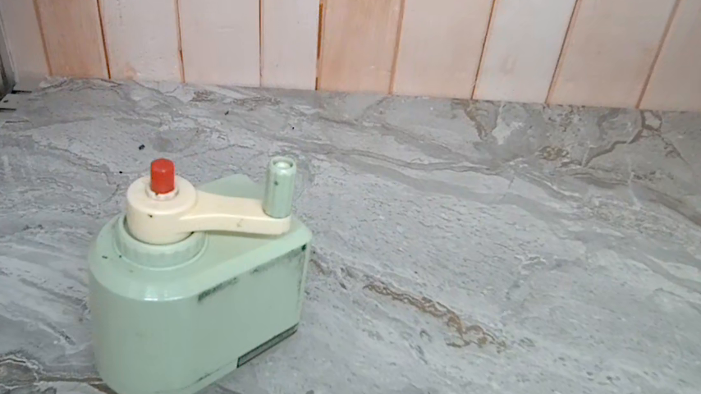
Measured from the camera, the green crank sharpener at column 200, row 258 is 8.0in away.
Measured across, the green crank sharpener at column 200, row 258 comes to 3.4in.
Seen from the camera, the red lid at column 162, row 173 lies at a depth of 7.7in.
